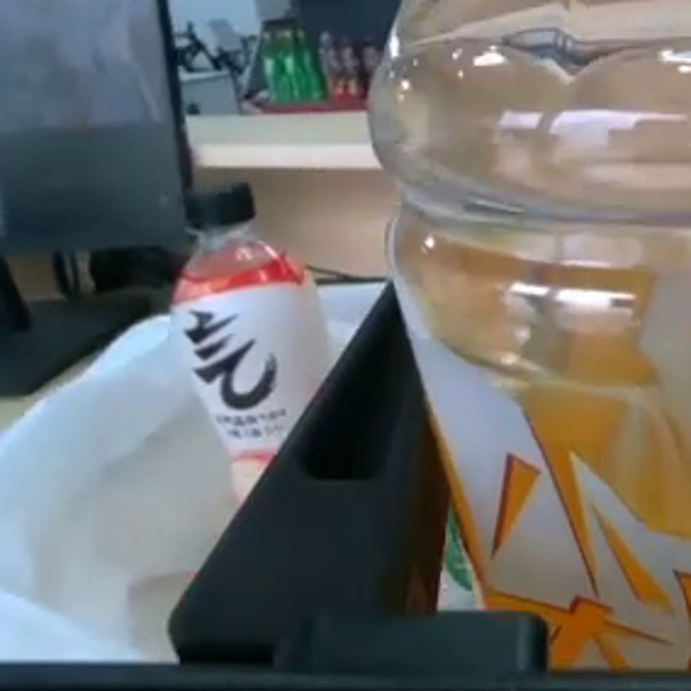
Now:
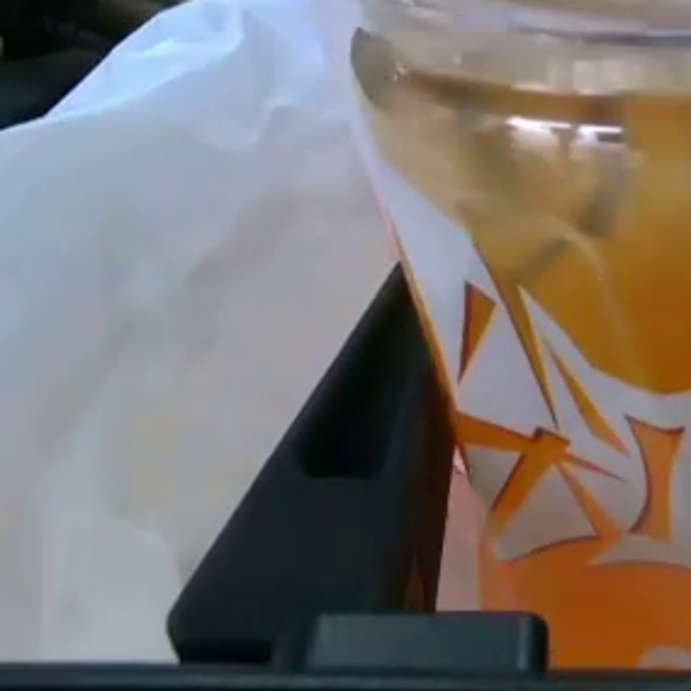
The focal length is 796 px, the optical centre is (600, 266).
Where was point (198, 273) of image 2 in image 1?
[137, 435]
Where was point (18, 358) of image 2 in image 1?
[53, 470]
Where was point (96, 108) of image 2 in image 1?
[93, 369]
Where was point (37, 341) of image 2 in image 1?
[62, 463]
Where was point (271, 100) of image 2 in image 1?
[170, 359]
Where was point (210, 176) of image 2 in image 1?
[141, 393]
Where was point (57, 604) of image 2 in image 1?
[58, 574]
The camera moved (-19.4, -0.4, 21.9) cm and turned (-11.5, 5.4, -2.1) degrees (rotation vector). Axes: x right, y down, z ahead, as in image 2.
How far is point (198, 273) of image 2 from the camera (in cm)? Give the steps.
Match in image 1: (137, 435)
Lens distortion: small
Corrected for the turn = (137, 435) rotated by (11.5, -5.4, 2.1) degrees = (38, 259)
Parallax in x = 38 - 198 = -160 px
Pixels from centre = 38 - 600 = -562 px
Depth = (focal length × move right - pixels from centre × move ahead) / parallax = (796 × (-19.4) - (-562) × 21.9) / (-160) = (-15442.4 - (-12307.8)) / (-160) = -3134.6 / (-160) = 19.6 cm
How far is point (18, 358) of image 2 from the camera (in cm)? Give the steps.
Match in image 1: (53, 470)
Lens distortion: small
Corrected for the turn = (53, 470) rotated by (11.5, -5.4, 2.1) degrees = (-52, 292)
Parallax in x = -52 - 18 = -70 px
Pixels from centre = -52 - 600 = -652 px
Depth = (focal length × move right - pixels from centre × move ahead) / parallax = (796 × (-19.4) - (-652) × 21.9) / (-70) = (-15442.4 - (-14278.8)) / (-70) = -1163.6 / (-70) = 16.6 cm
